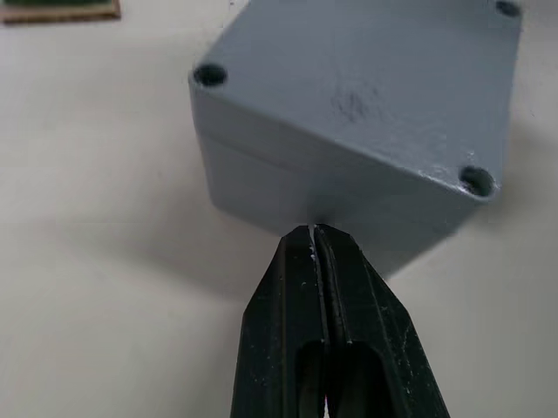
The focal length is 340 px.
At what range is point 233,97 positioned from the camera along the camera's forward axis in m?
0.072

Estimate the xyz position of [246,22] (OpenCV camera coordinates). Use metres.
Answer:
(-0.008, -0.046, 0.084)

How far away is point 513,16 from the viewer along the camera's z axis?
9.6 cm

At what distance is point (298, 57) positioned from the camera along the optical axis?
81mm

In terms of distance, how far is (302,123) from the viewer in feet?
0.235

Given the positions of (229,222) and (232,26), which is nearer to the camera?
(232,26)

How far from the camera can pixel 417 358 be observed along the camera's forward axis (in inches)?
2.23

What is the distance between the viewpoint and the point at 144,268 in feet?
0.363

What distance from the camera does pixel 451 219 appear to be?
7.5 cm

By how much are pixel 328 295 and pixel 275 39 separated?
0.061 meters

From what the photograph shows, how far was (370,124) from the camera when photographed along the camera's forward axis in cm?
7.3

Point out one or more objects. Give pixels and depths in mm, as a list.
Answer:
- lid [366,97]: 77 mm

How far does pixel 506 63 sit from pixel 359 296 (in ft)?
0.235

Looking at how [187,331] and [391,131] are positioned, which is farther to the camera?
[187,331]

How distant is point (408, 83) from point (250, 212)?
59 mm

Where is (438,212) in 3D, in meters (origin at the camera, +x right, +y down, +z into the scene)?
(0.035, 0.001, 0.075)
